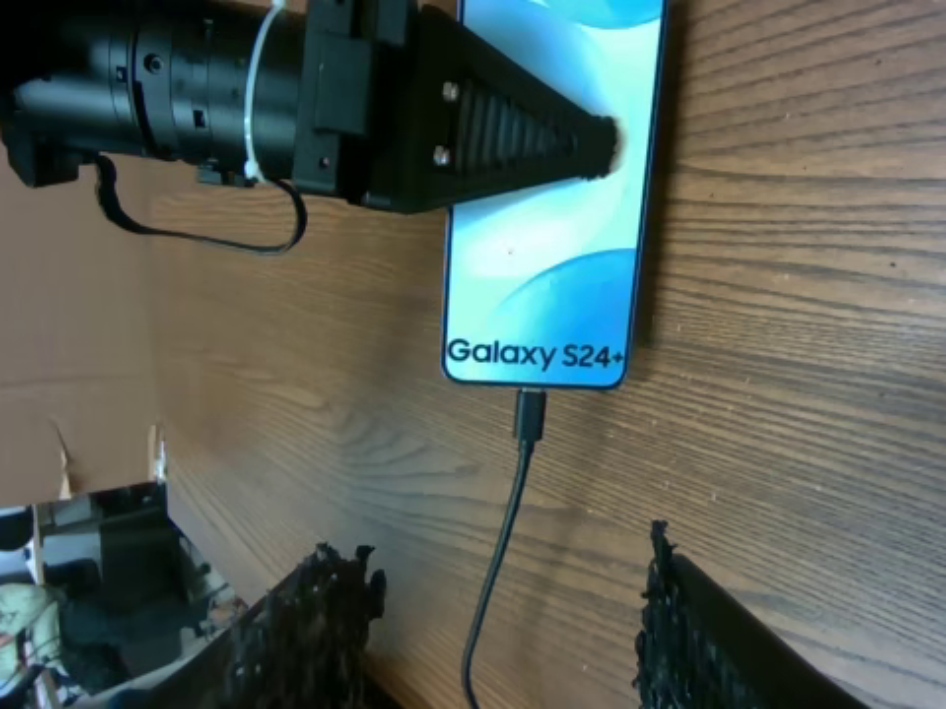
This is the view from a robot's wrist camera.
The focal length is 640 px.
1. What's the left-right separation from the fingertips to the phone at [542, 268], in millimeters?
10 mm to the right.
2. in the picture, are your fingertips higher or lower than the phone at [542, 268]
Lower.
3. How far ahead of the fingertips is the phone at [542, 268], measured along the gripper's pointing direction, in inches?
6.5 in.
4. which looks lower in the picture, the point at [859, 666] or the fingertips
The point at [859, 666].
